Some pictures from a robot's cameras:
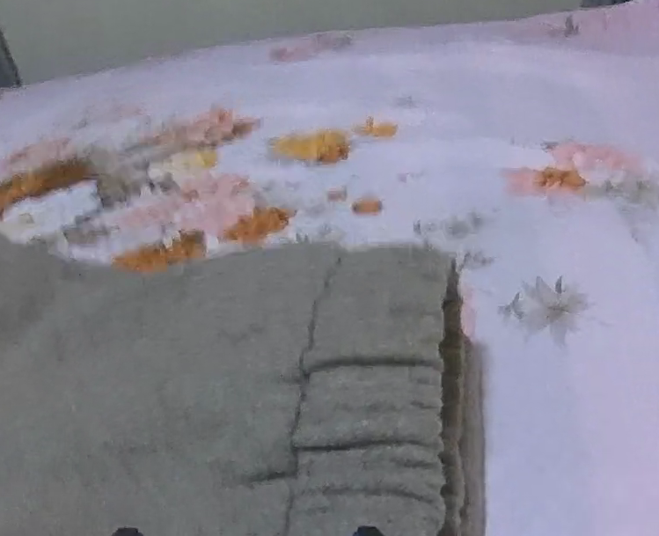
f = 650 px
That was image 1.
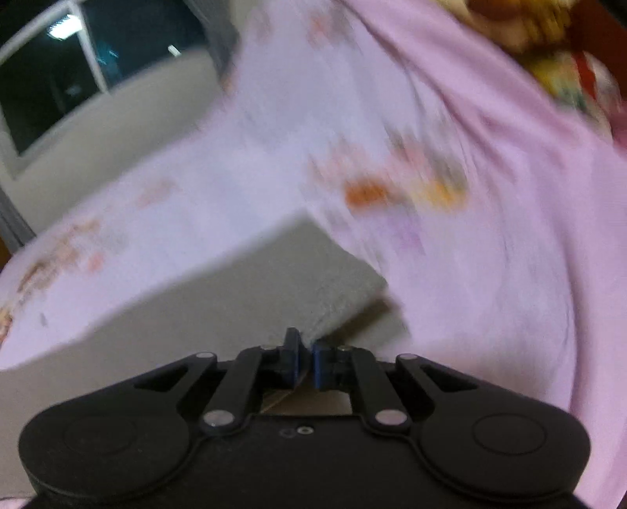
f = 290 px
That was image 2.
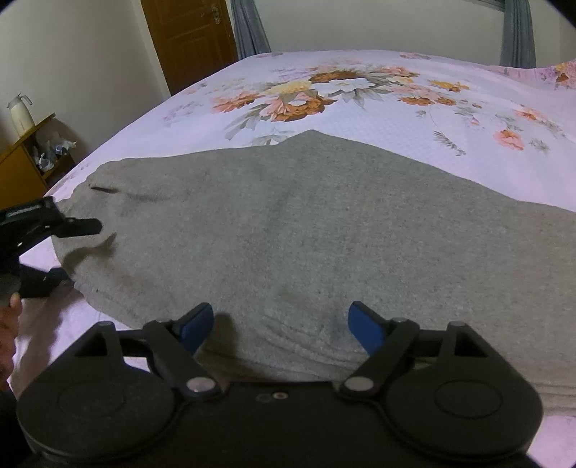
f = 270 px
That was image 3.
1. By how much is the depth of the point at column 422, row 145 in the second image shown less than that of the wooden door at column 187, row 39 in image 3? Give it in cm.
136.5 centimetres
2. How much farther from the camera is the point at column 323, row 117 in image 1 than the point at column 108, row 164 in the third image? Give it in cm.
29.3 centimetres
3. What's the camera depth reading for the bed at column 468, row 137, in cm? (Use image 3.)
27.9 centimetres
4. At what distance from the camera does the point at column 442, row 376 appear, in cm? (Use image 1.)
20.2 centimetres
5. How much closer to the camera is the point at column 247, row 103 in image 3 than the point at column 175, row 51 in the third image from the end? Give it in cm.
127.7 centimetres
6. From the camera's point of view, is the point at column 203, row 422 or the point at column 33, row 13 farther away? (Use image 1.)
the point at column 33, row 13
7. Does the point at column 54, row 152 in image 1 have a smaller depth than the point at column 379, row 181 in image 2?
nope
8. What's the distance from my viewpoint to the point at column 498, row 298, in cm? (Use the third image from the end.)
32.0 centimetres
